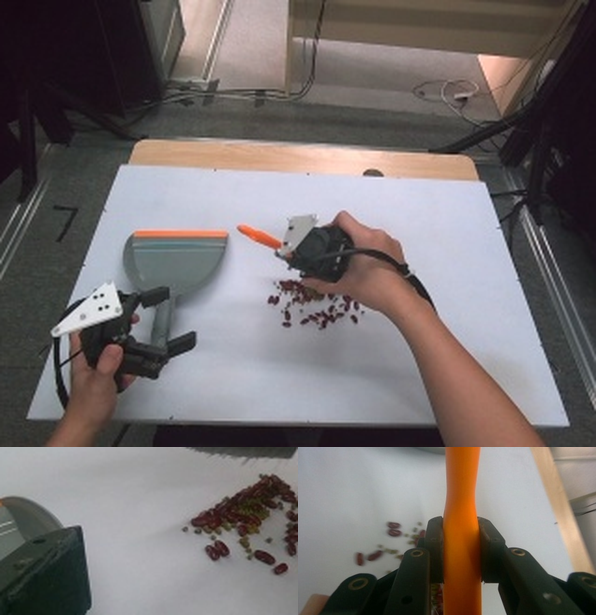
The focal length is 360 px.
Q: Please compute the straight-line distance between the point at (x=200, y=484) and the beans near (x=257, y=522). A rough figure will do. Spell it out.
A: seven centimetres
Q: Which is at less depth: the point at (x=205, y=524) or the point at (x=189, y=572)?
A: the point at (x=189, y=572)
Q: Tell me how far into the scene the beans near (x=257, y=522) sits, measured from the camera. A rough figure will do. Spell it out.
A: thirty-one centimetres
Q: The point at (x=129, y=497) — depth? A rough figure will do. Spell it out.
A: thirty-two centimetres
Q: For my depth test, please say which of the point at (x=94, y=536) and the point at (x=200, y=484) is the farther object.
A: the point at (x=200, y=484)
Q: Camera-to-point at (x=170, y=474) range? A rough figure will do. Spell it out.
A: thirty-six centimetres
